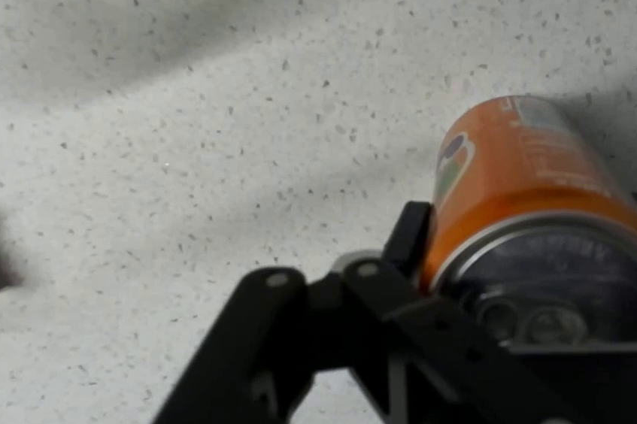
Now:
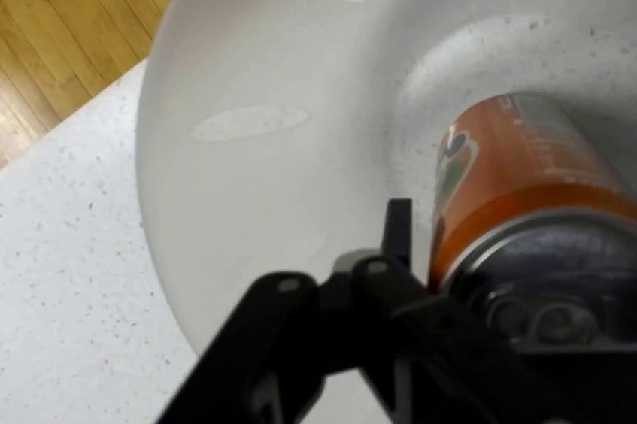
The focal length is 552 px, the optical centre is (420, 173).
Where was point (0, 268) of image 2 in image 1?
out of view
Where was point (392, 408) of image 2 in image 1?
on the gripper
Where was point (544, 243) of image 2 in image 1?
moved
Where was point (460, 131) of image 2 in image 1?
moved
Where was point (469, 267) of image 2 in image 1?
moved
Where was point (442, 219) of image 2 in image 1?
moved
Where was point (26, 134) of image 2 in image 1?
out of view
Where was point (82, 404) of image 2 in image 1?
out of view
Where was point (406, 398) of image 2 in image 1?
on the gripper
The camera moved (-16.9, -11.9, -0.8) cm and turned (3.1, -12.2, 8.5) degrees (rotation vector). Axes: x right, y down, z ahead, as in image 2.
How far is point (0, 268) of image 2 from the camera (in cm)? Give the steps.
In image 1: out of view, so can't triangulate
Depth ≈ 30.3 cm
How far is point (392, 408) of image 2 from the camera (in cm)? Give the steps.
In image 1: it moves with the camera, so can't triangulate
Depth ≈ 11.3 cm
